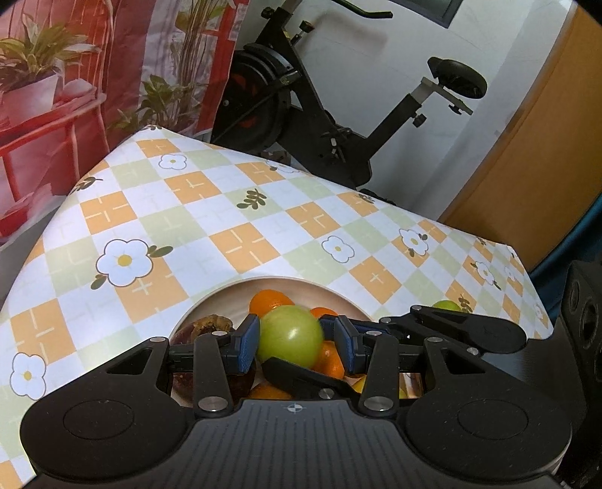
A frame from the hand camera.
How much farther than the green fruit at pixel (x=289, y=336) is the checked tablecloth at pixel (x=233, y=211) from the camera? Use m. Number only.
0.172
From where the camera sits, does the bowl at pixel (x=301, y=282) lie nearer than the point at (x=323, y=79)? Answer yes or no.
Yes
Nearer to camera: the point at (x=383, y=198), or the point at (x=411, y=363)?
point at (x=411, y=363)
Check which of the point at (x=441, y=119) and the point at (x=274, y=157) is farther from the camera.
point at (x=274, y=157)
